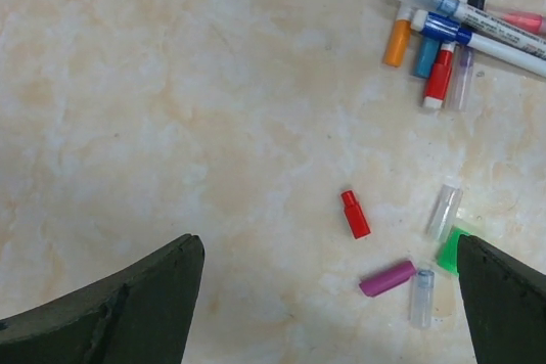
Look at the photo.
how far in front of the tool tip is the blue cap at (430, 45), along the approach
18.8 cm
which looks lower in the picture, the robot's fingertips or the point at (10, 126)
the robot's fingertips
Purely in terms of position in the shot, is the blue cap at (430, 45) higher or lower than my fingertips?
higher
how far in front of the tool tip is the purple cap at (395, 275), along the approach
7.8 cm
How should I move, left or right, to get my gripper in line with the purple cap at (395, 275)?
right
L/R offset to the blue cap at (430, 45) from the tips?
right: 6.9 cm
